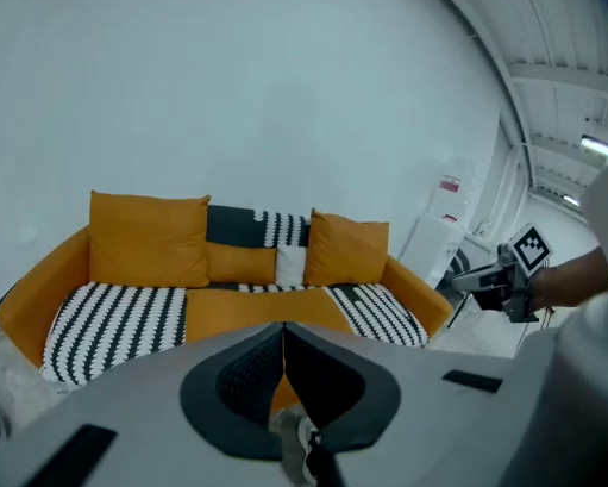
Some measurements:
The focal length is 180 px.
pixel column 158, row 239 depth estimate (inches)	21.0
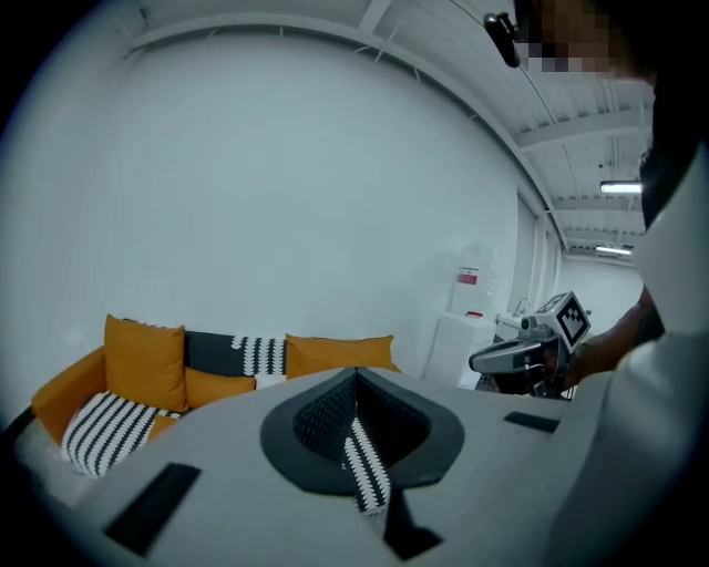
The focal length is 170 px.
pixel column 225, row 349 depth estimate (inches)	25.1
